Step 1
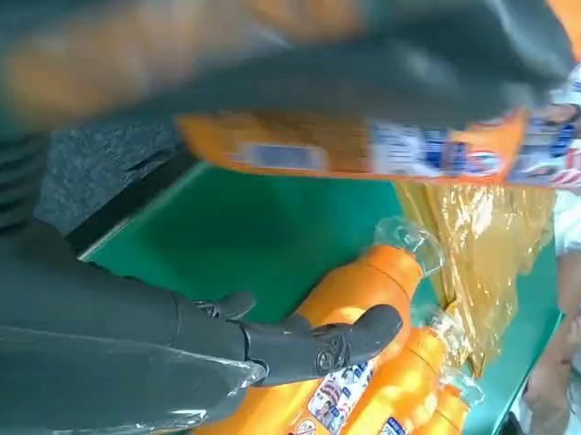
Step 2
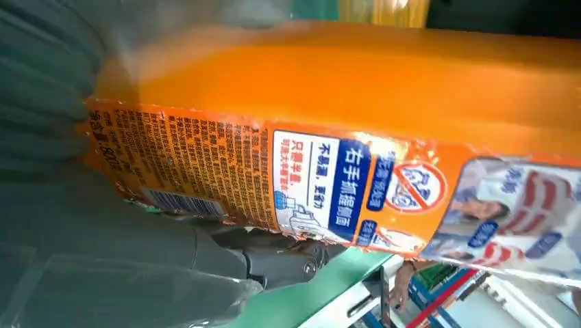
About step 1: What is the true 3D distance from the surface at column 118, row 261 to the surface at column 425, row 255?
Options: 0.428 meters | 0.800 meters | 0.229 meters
0.229 meters
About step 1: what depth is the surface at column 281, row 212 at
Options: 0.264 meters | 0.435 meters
0.264 meters
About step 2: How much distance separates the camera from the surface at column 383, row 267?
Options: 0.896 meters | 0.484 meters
0.896 meters
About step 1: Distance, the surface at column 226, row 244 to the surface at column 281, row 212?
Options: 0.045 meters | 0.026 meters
0.045 meters
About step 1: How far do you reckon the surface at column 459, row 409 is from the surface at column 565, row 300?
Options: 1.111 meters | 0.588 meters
0.588 meters
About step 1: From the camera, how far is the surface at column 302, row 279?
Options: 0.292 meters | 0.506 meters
0.292 meters
